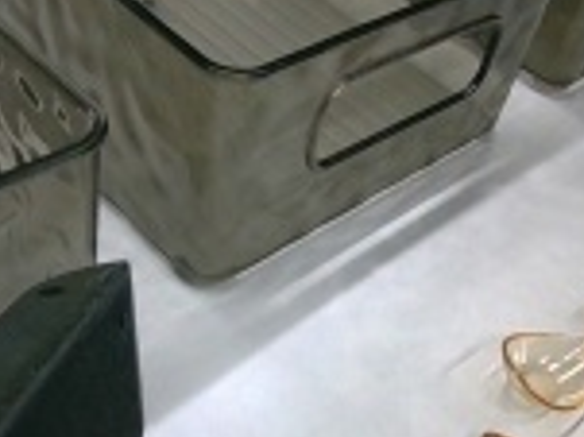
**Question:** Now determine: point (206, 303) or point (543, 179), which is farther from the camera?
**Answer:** I think point (543, 179).

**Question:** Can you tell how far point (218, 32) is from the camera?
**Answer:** Maybe 13.2in.

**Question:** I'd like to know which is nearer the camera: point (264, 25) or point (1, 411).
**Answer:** Point (1, 411) is in front.

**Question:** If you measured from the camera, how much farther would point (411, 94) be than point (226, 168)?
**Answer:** Just about 4.3in.

